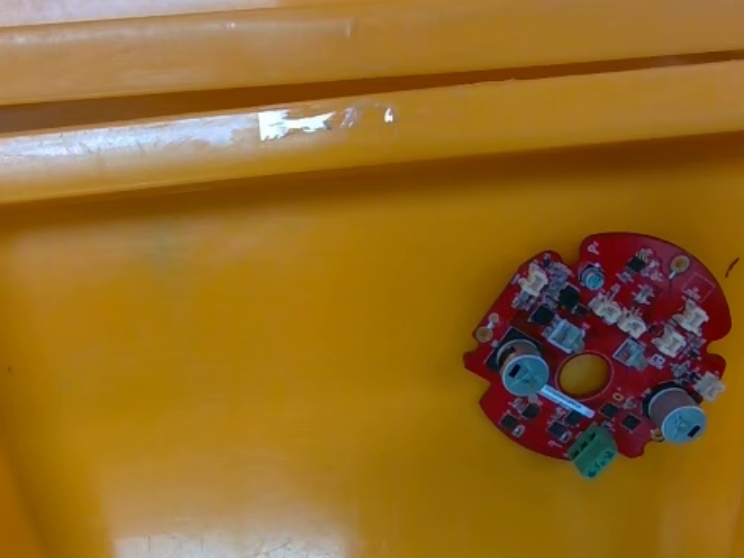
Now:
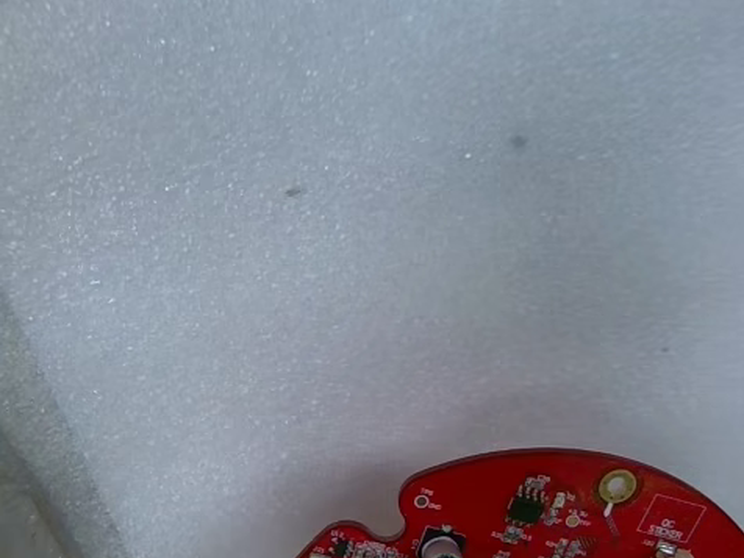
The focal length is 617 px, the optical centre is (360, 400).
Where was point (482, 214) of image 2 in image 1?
out of view
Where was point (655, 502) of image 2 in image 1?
moved
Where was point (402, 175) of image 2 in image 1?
out of view
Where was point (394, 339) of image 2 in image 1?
out of view
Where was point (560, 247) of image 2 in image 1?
out of view
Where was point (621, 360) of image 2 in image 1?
out of view
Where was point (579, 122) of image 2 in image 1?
out of view
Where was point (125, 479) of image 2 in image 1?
out of view
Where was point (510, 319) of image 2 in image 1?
out of view
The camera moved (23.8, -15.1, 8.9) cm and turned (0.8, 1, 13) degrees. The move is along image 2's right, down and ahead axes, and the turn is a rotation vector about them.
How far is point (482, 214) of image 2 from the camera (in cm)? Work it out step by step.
In image 1: out of view, so can't triangulate
Estimated depth ≈ 11.4 cm
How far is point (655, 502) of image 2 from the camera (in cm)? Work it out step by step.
In image 1: it moved, so can't triangulate
Estimated depth ≈ 10.5 cm
